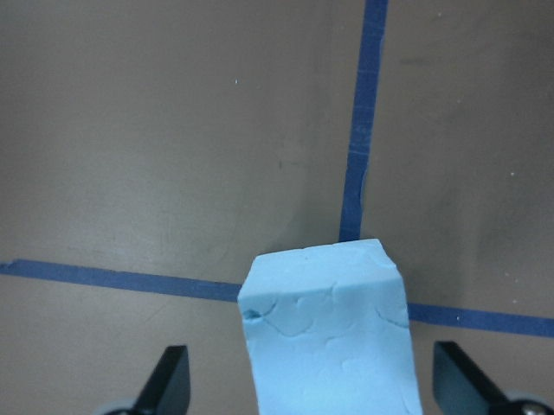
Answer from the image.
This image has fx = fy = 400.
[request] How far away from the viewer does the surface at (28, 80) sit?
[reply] 7.8 in.
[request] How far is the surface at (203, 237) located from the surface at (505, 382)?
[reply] 6.7 in.
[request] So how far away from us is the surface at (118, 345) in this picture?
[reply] 8.6 in.
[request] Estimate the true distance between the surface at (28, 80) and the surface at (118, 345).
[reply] 5.7 in.
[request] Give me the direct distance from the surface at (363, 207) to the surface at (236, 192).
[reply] 2.5 in.
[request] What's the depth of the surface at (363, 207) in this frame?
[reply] 7.7 in.
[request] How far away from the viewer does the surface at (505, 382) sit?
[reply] 8.0 in.
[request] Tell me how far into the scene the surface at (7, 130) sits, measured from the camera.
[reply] 8.0 in.
